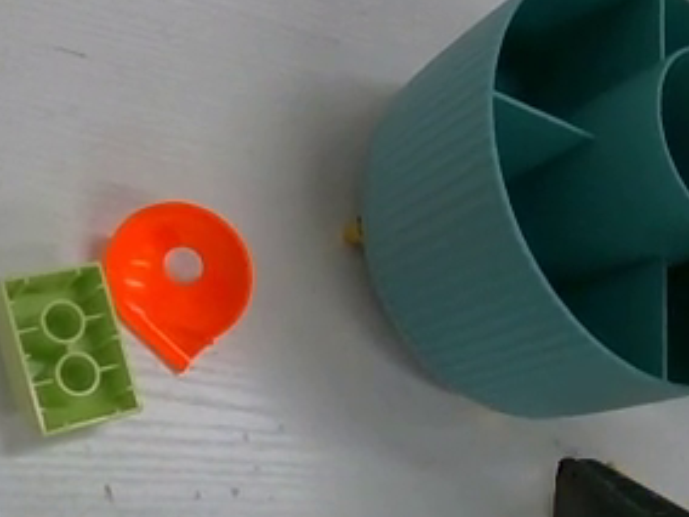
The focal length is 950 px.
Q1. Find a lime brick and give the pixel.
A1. (66, 348)

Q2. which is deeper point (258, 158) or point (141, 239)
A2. Point (258, 158)

